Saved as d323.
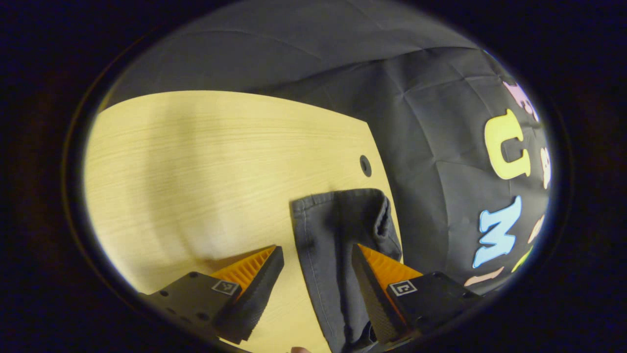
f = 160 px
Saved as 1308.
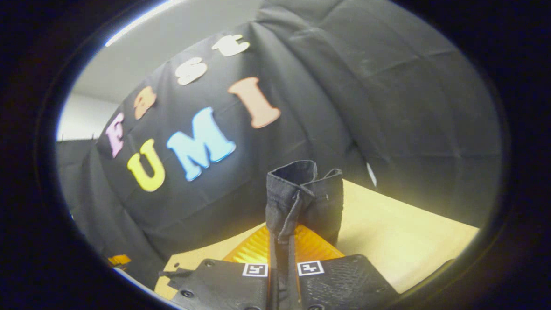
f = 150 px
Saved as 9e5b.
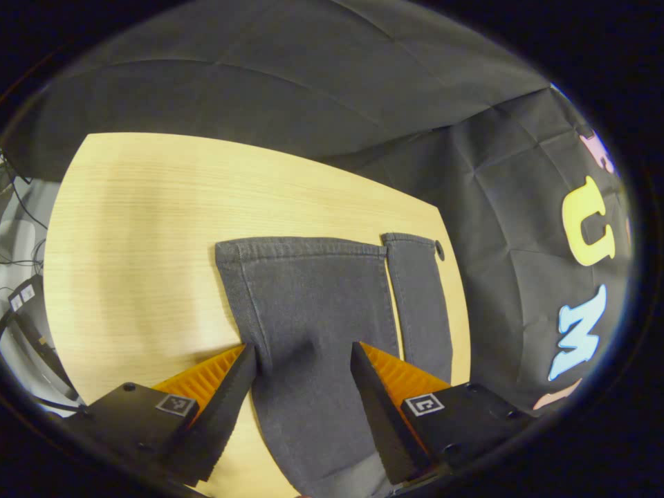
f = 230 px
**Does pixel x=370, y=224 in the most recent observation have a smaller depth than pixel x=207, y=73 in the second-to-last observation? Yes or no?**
Yes

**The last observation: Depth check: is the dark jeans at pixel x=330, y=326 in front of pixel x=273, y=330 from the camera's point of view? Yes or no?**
No

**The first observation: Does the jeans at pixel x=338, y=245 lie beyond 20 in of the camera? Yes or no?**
No

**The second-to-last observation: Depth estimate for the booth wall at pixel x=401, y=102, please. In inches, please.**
13.3 in

